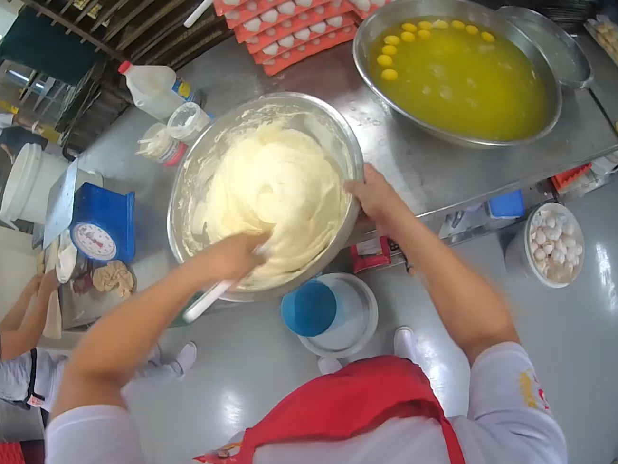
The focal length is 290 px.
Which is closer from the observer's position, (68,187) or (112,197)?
(68,187)

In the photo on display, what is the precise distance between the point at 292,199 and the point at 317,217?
0.187 ft

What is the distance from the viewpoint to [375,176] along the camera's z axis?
427 millimetres

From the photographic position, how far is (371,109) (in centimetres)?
64.9

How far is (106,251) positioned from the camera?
75.3cm

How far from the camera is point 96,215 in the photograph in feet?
2.327

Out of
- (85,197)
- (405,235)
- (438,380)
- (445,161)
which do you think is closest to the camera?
(405,235)

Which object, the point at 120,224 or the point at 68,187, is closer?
the point at 68,187

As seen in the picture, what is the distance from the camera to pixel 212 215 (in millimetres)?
638

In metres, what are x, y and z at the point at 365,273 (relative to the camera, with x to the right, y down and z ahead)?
(0.255, 0.181, 1.277)

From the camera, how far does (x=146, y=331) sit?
0.283 meters

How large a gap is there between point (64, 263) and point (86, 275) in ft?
0.338

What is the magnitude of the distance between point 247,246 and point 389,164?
0.366m

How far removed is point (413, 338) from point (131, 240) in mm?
1248

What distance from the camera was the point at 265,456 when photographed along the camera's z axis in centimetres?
18.5

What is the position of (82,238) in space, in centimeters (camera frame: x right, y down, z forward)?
(-70.1, 0.7, 71.2)

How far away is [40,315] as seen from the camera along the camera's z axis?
77.7cm

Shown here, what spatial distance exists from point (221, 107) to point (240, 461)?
0.838m

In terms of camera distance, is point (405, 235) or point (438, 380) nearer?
point (405, 235)

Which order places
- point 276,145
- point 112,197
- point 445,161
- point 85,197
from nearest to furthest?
point 445,161 → point 276,145 → point 85,197 → point 112,197

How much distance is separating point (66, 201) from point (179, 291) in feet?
1.942

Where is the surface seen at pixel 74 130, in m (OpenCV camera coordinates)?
(-1.135, -0.560, 1.047)

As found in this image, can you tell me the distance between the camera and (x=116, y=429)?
6.65 inches
